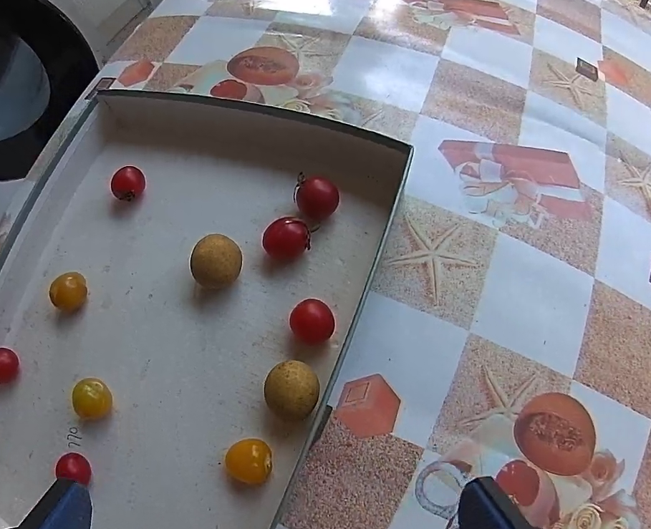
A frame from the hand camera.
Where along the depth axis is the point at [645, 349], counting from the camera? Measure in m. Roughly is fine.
Depth: 0.21 metres.
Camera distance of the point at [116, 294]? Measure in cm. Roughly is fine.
Around 23 centimetres.
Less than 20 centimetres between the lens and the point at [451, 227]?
No
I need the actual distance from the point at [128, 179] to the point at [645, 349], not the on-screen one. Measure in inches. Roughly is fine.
It's about 13 inches.
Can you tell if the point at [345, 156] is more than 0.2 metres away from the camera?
Yes
